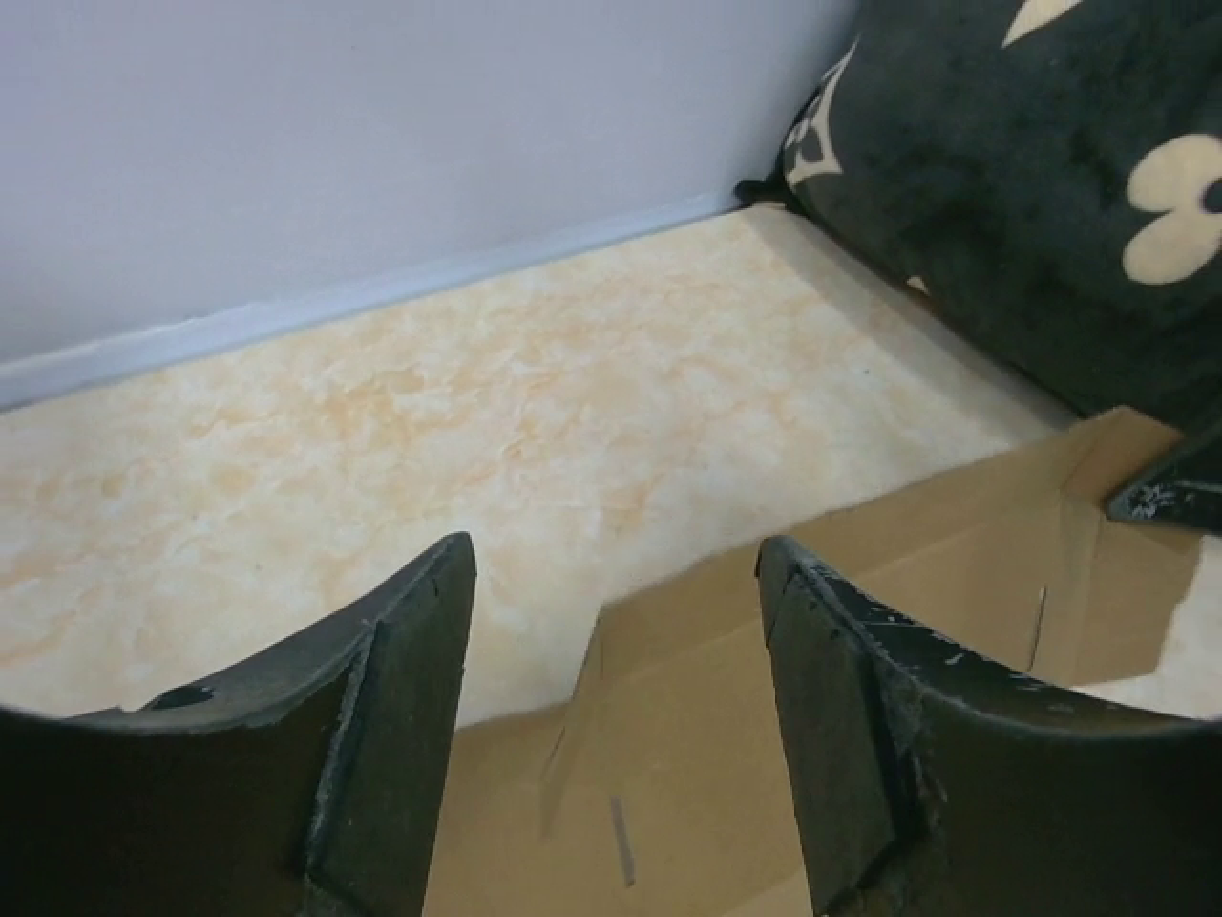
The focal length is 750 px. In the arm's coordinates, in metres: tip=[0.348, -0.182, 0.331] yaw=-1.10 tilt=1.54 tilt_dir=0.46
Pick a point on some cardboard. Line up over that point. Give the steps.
Cardboard: pixel (634, 801)
Where the gripper would land: (585, 830)
Gap right in the image ≈ 0.022 m
Gap up in the image ≈ 0.011 m
Image right, in the arm's axes = (cos(yaw), sin(yaw)) = (cos(-1.10), sin(-1.10)) = (0.454, -0.891)
Image up, in the arm's axes = (-sin(yaw), cos(yaw)) = (0.891, 0.454)
Move = gap right * image right + gap up * image up = 0.022 * (0.454, -0.891) + 0.011 * (0.891, 0.454) = (0.020, -0.015) m
Target = tip + move = (0.348, -0.182) + (0.020, -0.015) = (0.368, -0.197) m
Length of the move = sqrt(0.020^2 + (-0.015)^2) = 0.025 m
Lined up already (within 0.02 m)? 0.025 >= 0.02, so no
